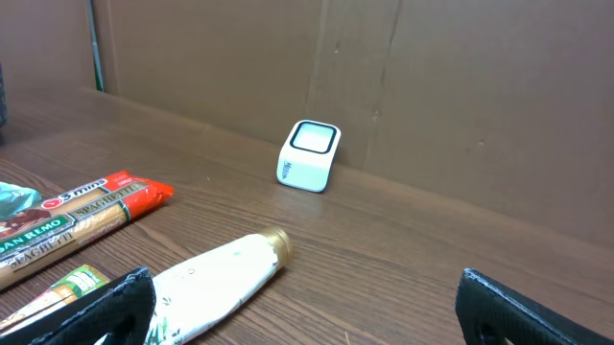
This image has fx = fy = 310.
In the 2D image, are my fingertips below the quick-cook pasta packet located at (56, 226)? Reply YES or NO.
YES.

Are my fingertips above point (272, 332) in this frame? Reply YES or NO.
YES.

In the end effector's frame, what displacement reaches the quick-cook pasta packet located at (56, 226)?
Left: 262 millimetres; down: 117 millimetres; forward: 197 millimetres.

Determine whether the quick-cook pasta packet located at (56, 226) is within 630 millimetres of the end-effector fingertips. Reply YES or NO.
YES.

